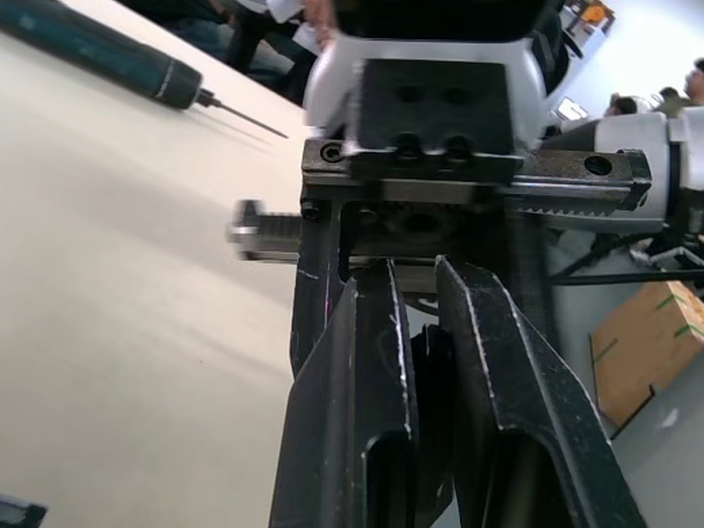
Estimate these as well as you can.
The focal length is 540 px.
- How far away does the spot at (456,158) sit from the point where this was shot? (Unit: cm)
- 10.9cm
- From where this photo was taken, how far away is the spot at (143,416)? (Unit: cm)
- 25.0cm
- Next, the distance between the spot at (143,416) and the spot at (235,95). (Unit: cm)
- 40.6cm
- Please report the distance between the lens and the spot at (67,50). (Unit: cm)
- 43.5cm
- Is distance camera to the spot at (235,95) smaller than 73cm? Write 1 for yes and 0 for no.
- 1
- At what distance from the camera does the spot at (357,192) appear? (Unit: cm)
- 12.6cm
